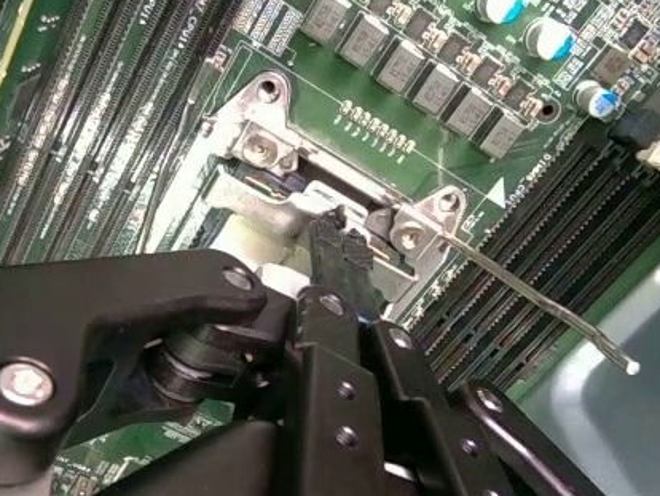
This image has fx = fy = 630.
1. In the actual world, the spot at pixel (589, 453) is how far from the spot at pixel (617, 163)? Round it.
3 inches.
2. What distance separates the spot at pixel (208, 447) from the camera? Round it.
3 inches.
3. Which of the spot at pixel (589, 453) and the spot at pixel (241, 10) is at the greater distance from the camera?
The spot at pixel (589, 453).
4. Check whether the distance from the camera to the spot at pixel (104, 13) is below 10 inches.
Yes.
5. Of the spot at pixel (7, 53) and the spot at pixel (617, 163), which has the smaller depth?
The spot at pixel (7, 53).
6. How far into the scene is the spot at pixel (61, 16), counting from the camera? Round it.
5 inches.
